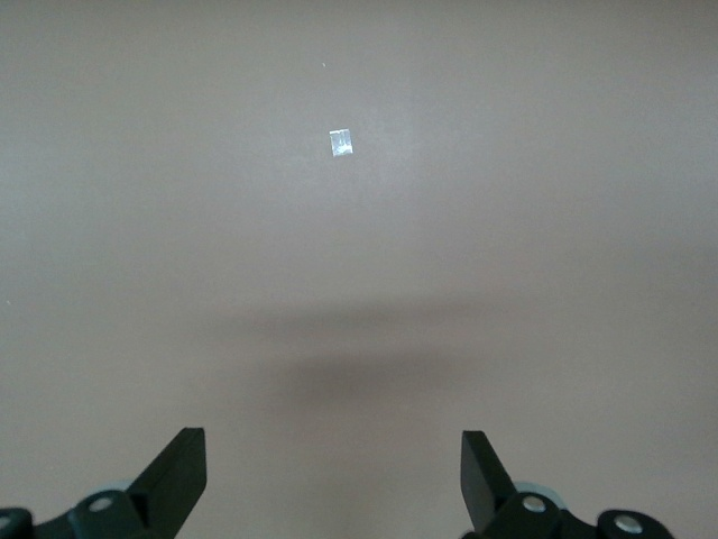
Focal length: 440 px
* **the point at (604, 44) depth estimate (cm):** 51
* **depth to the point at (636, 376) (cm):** 58
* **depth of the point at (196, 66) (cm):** 52
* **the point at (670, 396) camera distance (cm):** 58
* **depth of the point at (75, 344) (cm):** 57
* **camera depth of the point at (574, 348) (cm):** 57
